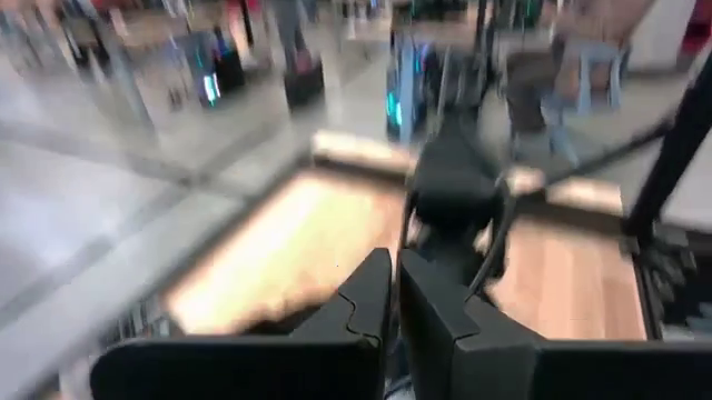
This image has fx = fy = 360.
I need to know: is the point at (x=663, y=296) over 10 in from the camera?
yes

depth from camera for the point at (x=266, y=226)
29.9 in

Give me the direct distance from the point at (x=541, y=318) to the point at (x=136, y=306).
25.6 in

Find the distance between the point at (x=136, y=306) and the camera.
23.4 in

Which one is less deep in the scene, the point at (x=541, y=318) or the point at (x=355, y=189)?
the point at (x=541, y=318)

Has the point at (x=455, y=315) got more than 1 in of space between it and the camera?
yes

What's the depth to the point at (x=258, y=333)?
21.7 in

